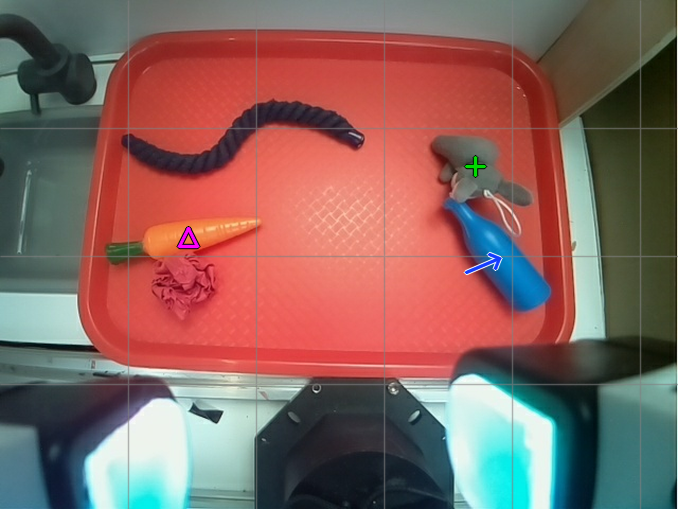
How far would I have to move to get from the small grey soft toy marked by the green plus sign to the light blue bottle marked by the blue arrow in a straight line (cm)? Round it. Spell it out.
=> Eight centimetres
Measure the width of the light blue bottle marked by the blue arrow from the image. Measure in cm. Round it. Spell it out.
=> Three centimetres
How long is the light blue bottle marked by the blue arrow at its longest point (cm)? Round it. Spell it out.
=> Eleven centimetres
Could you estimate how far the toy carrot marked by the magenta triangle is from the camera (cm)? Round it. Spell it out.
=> Twenty-seven centimetres
